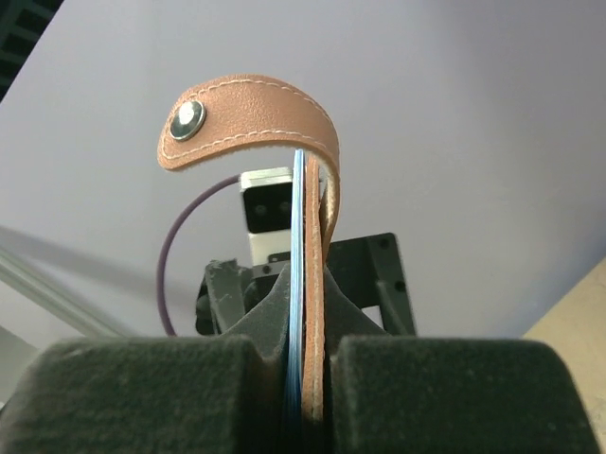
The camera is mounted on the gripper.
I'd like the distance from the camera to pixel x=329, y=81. 573 millimetres
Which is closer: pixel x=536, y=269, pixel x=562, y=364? Pixel x=562, y=364
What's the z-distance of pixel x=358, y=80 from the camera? 574 millimetres
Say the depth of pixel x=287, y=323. 88 millimetres
